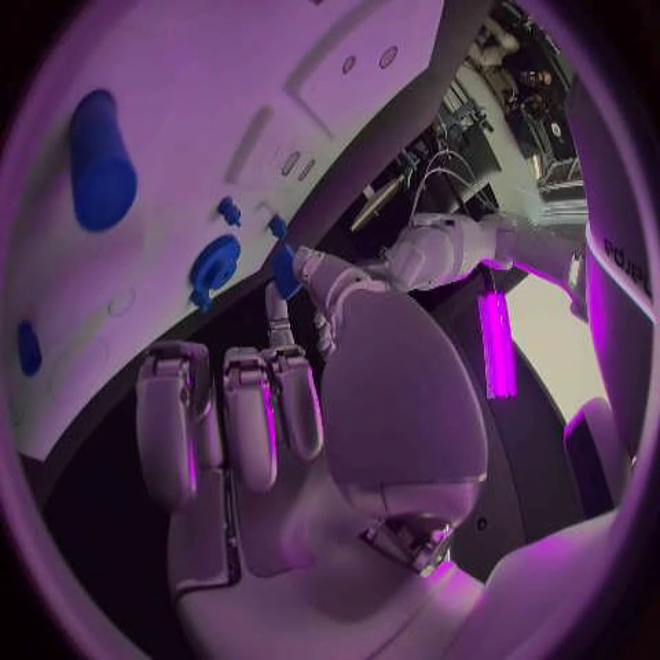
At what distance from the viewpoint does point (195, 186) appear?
0.088 meters

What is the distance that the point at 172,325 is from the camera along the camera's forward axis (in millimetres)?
183

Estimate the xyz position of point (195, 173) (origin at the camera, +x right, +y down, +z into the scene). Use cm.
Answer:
(-7.8, -7.6, 8.1)

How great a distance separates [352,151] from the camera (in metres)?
0.235

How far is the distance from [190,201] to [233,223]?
1.62 inches

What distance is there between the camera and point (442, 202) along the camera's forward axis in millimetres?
1171

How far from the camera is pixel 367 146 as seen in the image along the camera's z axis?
0.834 ft

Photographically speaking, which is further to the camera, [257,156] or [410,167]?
[410,167]

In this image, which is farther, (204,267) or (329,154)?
(329,154)

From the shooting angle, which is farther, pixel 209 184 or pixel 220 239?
pixel 220 239

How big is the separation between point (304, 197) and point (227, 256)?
14.7 cm

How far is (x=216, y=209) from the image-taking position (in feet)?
0.405

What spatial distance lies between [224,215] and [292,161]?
0.074 metres

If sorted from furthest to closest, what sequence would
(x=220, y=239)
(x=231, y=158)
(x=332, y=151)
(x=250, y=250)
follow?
(x=250, y=250) > (x=332, y=151) > (x=220, y=239) > (x=231, y=158)

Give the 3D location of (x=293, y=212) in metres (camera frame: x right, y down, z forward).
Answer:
(-0.049, -0.149, 0.267)

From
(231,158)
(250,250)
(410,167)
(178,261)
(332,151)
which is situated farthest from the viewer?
(410,167)

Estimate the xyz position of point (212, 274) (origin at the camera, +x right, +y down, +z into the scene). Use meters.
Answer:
(-0.117, -0.046, 0.168)

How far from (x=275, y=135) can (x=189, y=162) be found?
0.064 m

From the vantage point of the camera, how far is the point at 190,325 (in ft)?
0.820

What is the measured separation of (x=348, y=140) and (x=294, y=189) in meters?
0.091

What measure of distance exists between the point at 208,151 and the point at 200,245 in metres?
0.078

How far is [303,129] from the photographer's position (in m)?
0.119

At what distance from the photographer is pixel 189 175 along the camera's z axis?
0.077 m
